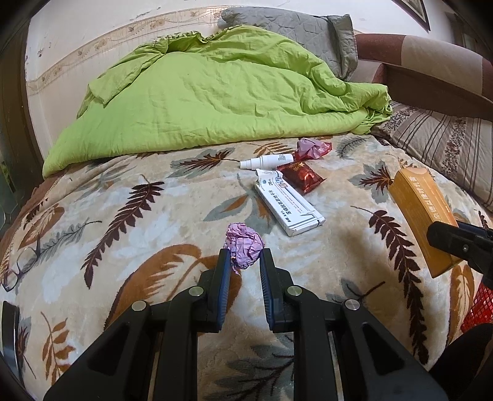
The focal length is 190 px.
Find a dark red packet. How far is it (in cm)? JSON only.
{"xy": [302, 176], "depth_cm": 28.6}
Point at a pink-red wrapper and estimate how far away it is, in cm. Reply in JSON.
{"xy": [311, 148], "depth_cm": 34.2}
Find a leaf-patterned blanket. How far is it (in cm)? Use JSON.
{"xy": [139, 222], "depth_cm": 24.0}
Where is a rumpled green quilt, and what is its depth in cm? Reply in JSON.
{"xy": [209, 96], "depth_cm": 47.9}
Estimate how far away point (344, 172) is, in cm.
33.7
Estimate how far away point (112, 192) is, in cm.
28.0
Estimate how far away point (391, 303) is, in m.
0.126
